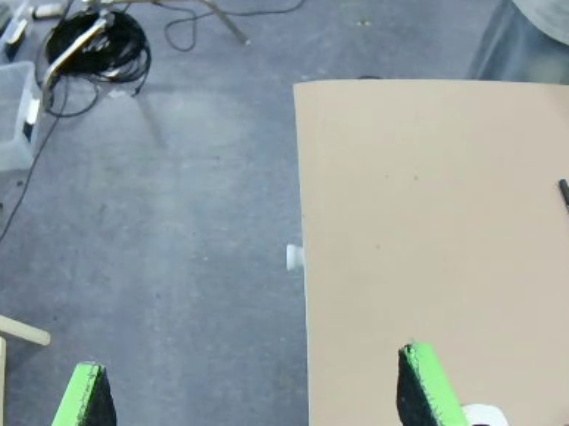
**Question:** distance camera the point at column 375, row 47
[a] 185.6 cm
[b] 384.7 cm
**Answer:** [a]

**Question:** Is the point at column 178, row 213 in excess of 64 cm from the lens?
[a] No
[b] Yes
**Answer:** [b]

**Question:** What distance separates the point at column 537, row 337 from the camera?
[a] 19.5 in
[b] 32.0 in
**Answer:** [a]

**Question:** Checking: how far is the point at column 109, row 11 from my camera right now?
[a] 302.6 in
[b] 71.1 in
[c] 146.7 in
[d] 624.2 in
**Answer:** [b]

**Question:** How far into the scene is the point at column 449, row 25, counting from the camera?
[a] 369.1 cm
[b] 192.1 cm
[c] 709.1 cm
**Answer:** [b]

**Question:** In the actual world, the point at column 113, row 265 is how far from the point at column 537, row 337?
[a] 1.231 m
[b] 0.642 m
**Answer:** [a]

